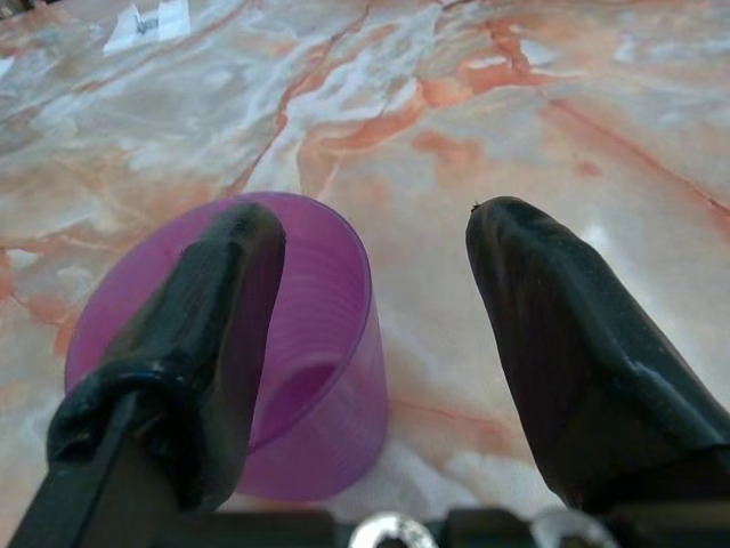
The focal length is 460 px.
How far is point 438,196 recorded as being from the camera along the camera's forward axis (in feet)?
0.764

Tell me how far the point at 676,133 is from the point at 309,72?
24.2 centimetres

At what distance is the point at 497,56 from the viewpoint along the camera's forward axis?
0.309 metres

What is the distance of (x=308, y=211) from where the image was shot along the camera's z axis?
12.9 centimetres

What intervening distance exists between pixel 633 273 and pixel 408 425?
0.110 metres

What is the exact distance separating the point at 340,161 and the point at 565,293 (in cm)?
22.0

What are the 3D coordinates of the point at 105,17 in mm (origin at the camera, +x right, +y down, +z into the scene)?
(-295, -284, 521)

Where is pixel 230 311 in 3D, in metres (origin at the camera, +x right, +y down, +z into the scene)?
(-0.018, 0.006, 0.063)

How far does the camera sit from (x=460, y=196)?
0.230m

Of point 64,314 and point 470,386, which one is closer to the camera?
point 470,386

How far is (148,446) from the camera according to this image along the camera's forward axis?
65mm

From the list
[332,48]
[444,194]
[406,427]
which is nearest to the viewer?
[406,427]

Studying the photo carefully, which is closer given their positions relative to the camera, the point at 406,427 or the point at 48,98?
the point at 406,427

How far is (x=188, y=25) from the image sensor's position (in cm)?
46.5

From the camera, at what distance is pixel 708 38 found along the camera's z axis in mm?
282

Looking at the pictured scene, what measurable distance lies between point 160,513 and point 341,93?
0.294 m

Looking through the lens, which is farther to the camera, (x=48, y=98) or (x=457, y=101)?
(x=48, y=98)

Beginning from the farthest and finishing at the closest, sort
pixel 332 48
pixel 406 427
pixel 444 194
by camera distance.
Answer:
pixel 332 48 → pixel 444 194 → pixel 406 427

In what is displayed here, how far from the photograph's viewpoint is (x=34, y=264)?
26.4cm

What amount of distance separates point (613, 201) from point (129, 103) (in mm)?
365

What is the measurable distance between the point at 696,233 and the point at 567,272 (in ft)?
0.554

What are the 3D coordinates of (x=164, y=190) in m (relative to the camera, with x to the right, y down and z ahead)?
(-0.126, -0.049, 0.289)

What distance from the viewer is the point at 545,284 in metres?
0.067
